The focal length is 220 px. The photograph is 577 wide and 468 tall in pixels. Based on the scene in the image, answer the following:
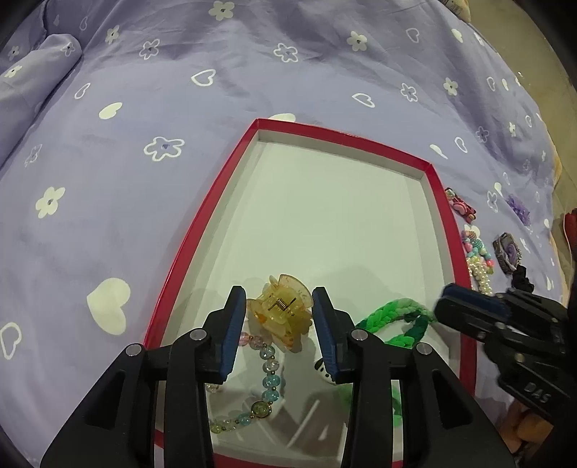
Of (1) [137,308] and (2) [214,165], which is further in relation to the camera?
(2) [214,165]

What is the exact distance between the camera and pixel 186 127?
0.680 feet

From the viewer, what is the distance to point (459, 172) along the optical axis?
250 mm

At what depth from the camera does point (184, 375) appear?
2.13 inches

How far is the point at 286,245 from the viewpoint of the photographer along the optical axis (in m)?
0.163

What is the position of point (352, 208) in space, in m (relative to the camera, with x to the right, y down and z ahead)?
(0.066, -0.025, 0.190)

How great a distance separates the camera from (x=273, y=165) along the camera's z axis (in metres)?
0.210

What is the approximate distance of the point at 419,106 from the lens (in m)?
0.309

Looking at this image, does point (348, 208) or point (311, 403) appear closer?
point (311, 403)

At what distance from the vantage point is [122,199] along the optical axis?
152 mm

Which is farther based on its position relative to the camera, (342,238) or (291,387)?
(342,238)

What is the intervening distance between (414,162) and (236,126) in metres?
0.208

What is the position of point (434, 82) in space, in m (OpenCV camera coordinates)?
(0.331, -0.329, 0.295)

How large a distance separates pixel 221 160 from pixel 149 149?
0.254 ft

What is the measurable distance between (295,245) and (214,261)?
6.0 cm

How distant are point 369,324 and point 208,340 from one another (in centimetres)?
9.7

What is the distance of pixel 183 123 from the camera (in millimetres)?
209

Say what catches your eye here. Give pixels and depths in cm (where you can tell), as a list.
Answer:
- beaded bracelet (268, 373)
- red-rimmed tray (201, 219): 14.5 cm
